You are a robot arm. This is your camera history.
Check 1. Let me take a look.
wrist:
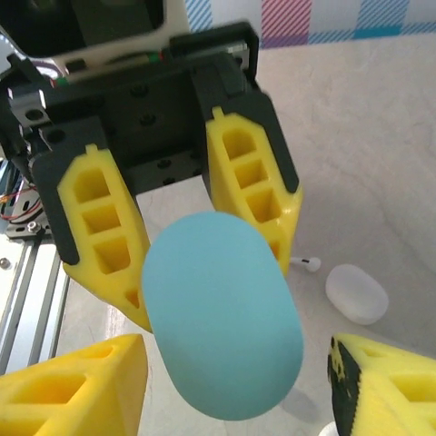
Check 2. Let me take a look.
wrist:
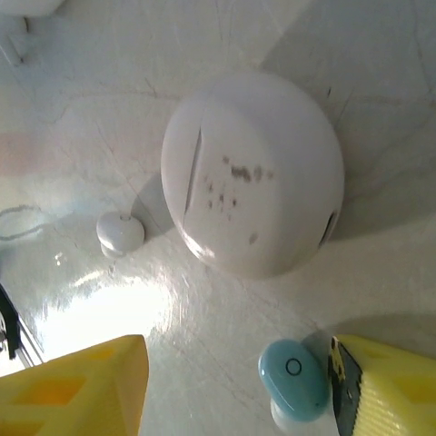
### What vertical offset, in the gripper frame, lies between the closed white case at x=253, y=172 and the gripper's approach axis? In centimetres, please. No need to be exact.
5 centimeters up

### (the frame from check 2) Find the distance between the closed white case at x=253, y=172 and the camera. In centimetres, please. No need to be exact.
7 centimeters

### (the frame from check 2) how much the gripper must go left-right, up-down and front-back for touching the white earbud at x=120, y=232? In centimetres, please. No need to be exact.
4 centimeters left, 1 centimeter up, 5 centimeters forward

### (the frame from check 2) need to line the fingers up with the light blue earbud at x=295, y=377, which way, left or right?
right

